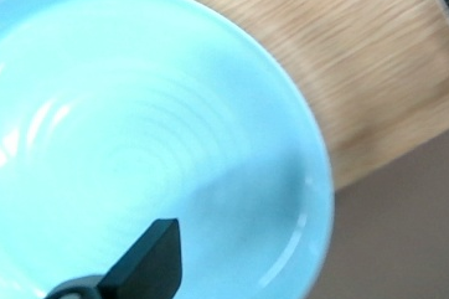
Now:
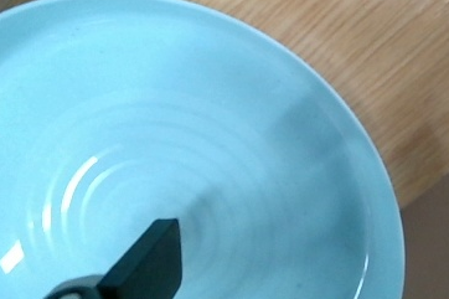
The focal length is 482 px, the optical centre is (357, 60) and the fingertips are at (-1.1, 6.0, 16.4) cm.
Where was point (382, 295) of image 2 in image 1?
[309, 254]
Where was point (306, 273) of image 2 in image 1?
[251, 230]
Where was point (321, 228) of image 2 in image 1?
[268, 194]
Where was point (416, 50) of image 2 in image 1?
[368, 68]
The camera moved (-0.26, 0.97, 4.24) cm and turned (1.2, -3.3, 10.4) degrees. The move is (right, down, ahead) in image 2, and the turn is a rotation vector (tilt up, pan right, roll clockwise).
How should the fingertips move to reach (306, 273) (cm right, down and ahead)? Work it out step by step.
In image 1: (251, 230)
Lens distortion: small
Without the rotation = (251, 230) rotated by (-1.2, 3.3, -10.4) degrees = (312, 254)
Disparity in y = 254 - 273 = -19 px
Pixels from centre = 254 - 60 = 194 px
Depth = (focal length * move down - pixels from centre * move ahead) / disparity = (482 * 0.97 - 194 * 4.24) / (-19) = (467.54 - 822.56) / (-19) = -355.02 / (-19) = 18.7 cm
Right of the camera = (x - centre x) * depth / focal length = (306 - 357) * 18.7 / 482 = -2.0 cm
Down from the camera = (y - centre y) * depth / focal length = (273 - 60) * 18.7 / 482 = 8.3 cm
Offset = (right, down, depth) - fingertips = (-2.0, 8.3, 18.7) - (-1.1, 6.0, 16.4) = (-0.9, 2.3, 2.3) cm
Would closing now pinch that exact spot? no
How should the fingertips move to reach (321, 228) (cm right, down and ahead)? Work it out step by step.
In image 1: (268, 194)
Lens distortion: small, but there's too little parallax to triangulate reliably
Depth ~ 17.6 cm
Right of the camera = (x - centre x) * depth / focal length = (321 - 357) * 17.6 / 482 = -1.3 cm
Down from the camera = (y - centre y) * depth / focal length = (228 - 60) * 17.6 / 482 = 6.1 cm
Offset = (right, down, depth) - fingertips = (-1.3, 6.1, 17.6) - (-1.1, 6.0, 16.4) = (-0.2, 0.1, 1.2) cm
Would closing now pinch that exact spot? maybe
